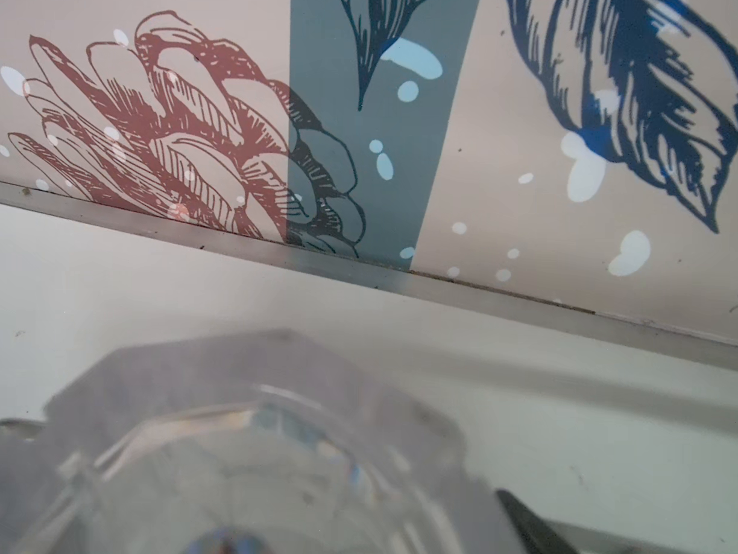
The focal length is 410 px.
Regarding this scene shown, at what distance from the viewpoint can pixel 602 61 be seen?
0.662 feet

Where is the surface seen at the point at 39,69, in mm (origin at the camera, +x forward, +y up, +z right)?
(221, 124, -208)

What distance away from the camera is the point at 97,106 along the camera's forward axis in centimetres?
23.4

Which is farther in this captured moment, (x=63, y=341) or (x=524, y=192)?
(x=524, y=192)

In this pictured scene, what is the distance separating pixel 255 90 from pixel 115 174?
0.436 ft

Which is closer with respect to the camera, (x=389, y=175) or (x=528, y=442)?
(x=528, y=442)

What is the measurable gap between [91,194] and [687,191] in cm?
37.3

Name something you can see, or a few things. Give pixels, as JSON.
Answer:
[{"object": "clear glass", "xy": [228, 519]}]

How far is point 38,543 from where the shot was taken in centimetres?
6.7

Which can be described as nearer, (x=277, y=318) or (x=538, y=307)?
(x=277, y=318)

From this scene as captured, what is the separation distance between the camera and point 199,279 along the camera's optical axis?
0.233 metres

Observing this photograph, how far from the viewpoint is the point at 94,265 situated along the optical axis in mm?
225

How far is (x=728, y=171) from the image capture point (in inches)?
9.07

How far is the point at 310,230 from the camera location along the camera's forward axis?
0.918ft

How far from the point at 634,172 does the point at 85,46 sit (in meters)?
0.304

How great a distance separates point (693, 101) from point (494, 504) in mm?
197

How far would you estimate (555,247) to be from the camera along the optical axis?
0.874 feet

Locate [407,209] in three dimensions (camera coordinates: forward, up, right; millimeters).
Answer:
(260, 39, 21)
